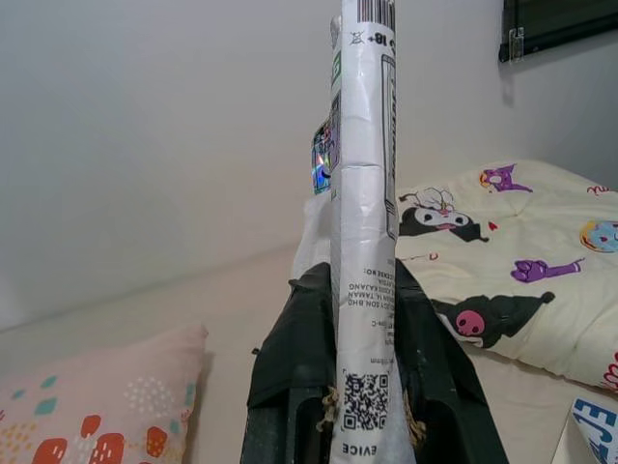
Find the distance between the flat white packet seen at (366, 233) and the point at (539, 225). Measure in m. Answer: 0.887 m
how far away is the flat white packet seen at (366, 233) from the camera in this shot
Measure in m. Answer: 0.074 m
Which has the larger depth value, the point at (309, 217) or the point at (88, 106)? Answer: The point at (88, 106)
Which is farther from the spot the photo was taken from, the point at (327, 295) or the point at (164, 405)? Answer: The point at (164, 405)
